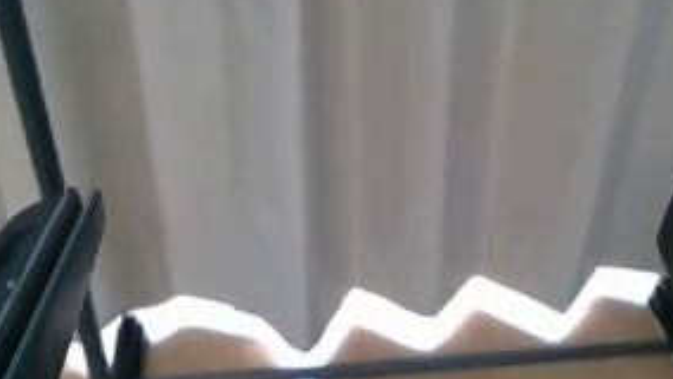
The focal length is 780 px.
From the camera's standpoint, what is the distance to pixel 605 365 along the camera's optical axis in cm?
104.2

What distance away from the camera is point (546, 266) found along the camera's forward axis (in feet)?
3.449

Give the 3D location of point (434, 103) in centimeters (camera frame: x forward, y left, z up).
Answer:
(87.7, -10.7, 9.5)

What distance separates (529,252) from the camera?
1.047m

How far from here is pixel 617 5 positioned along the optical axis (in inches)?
32.45

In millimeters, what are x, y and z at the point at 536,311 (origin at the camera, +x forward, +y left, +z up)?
(1097, -280, -172)

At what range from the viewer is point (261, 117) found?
2.710 feet

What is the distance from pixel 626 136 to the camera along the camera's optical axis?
94.2 cm

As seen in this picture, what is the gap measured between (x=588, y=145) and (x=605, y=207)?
0.387 feet

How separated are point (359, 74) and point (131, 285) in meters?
0.429

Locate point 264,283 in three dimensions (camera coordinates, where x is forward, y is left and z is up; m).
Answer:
(0.991, 0.093, -0.119)

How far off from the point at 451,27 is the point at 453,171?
190mm

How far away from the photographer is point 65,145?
2.882ft

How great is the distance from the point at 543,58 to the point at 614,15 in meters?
0.087

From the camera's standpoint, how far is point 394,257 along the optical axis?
1.028 metres

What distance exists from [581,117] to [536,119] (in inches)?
2.01

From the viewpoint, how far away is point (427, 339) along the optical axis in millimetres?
1077

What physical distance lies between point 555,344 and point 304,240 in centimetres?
39.9
